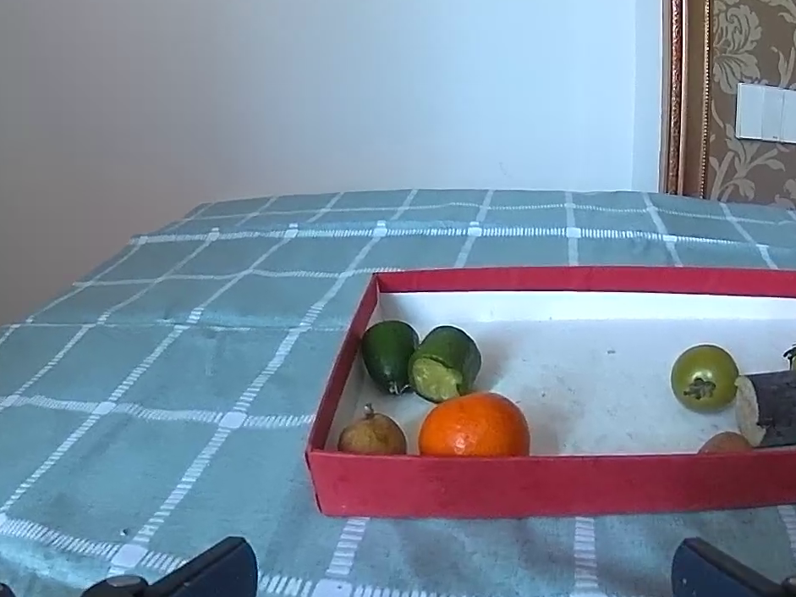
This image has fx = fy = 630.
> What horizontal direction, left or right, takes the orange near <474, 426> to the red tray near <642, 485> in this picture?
Right.
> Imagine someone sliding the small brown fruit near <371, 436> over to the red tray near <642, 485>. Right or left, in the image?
Right.
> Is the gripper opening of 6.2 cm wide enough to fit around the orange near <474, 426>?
Yes.
